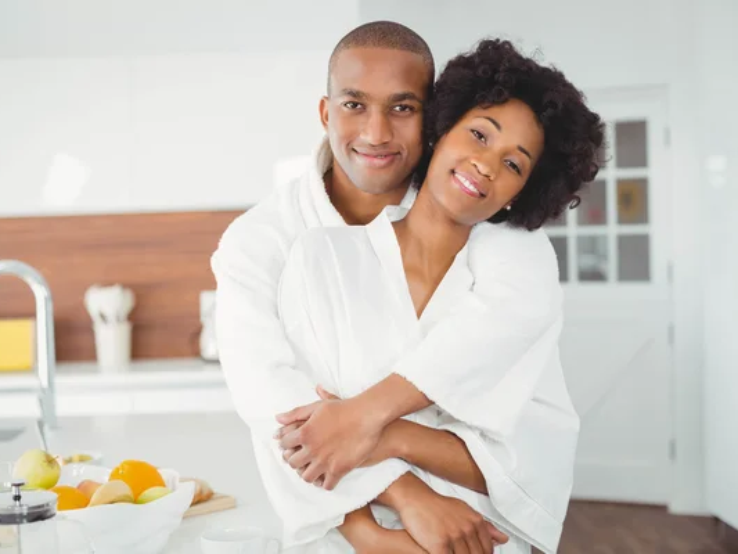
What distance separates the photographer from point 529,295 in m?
1.57

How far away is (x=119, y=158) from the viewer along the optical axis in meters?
4.19

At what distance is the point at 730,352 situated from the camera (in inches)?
176

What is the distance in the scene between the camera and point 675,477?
16.8ft

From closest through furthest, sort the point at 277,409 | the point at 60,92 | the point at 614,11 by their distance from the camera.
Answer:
1. the point at 277,409
2. the point at 60,92
3. the point at 614,11

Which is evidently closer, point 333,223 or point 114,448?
point 333,223

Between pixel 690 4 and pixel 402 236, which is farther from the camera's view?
pixel 690 4

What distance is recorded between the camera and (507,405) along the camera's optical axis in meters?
1.57

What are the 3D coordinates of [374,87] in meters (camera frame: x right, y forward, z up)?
(0.01, 1.72, 0.34)

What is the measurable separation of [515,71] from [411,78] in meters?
0.20

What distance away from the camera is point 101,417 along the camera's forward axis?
9.91 ft

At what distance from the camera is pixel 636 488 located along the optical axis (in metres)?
5.26

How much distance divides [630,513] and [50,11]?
12.4ft

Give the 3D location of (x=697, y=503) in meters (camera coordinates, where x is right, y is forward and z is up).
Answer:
(1.72, 5.09, -1.18)

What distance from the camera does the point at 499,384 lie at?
5.18ft

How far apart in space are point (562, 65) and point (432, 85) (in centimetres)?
348

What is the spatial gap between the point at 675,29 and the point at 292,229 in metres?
3.82

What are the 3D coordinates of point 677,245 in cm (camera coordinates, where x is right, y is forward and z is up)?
(160, 505, 16)

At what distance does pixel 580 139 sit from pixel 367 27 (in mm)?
466

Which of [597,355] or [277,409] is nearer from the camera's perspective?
[277,409]

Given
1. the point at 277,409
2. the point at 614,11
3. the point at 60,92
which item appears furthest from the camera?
the point at 614,11

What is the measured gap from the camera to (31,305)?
4.75 meters

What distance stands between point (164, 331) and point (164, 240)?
17.7 inches
